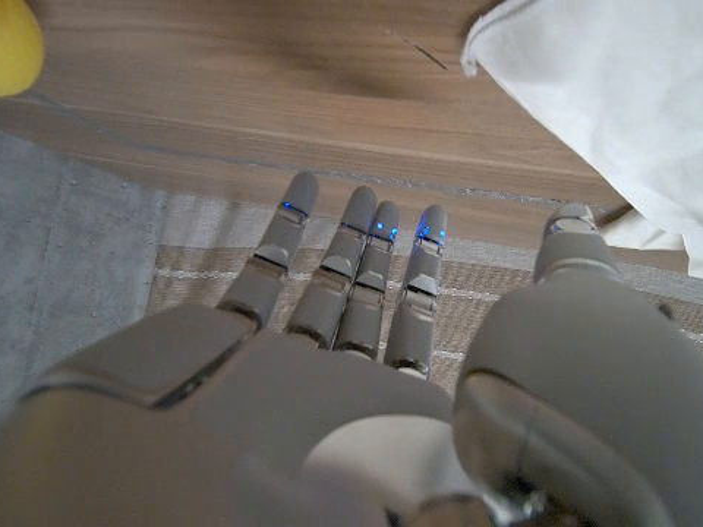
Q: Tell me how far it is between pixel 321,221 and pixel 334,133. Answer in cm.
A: 39.1 centimeters
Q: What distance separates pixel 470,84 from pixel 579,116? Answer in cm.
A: 6.5 centimeters
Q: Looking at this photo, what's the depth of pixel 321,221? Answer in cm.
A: 67.2 centimeters
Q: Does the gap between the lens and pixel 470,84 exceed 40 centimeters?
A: no
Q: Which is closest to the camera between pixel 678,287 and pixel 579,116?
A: pixel 579,116
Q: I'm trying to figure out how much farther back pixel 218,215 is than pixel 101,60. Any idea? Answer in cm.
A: 46.6 centimeters
